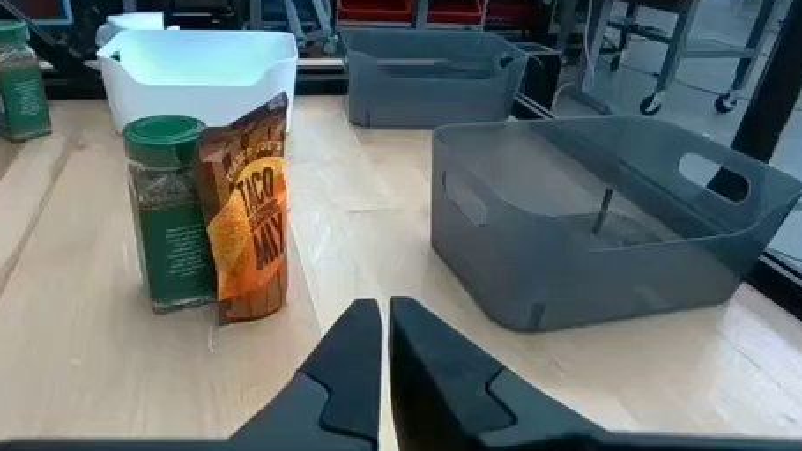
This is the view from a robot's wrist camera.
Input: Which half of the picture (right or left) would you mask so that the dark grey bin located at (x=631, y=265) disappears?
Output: Right.
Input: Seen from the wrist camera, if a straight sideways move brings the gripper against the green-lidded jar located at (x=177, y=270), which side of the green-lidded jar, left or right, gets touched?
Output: Right.
